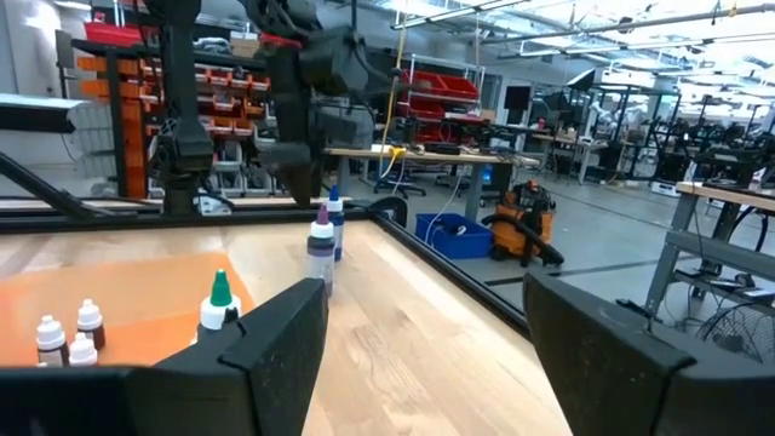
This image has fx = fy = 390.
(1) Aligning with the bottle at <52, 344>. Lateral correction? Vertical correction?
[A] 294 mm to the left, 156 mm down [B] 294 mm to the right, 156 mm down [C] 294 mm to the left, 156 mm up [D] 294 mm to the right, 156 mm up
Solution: A
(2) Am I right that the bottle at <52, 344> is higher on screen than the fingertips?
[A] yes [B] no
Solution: B
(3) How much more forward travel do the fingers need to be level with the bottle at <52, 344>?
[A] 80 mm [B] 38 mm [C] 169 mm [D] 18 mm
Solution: C
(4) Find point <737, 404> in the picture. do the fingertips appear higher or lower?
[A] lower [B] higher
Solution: B
